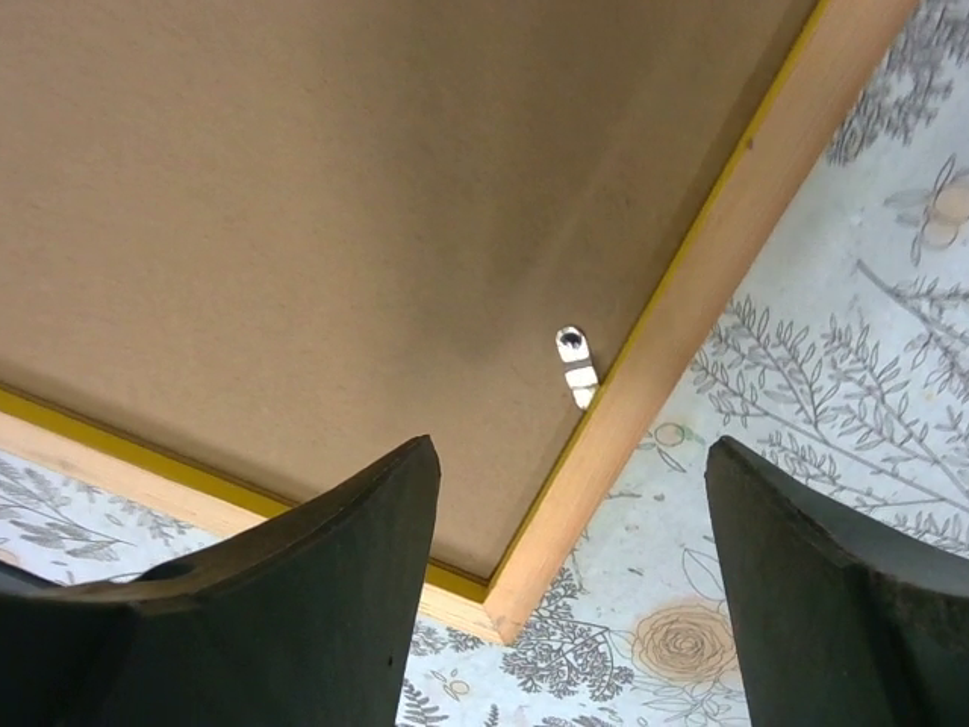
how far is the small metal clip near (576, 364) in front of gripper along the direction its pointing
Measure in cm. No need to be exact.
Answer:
3 centimeters ahead.
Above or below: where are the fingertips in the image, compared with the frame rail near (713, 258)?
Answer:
The fingertips appear below the frame rail near (713, 258) in the image.
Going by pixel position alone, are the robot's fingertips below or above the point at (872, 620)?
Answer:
The robot's fingertips appear above the point at (872, 620) in the 2D image.
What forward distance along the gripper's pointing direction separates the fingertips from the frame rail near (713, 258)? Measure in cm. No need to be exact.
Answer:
Looks like 3 centimeters.
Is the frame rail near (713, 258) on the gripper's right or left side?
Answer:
From what I can see, right.
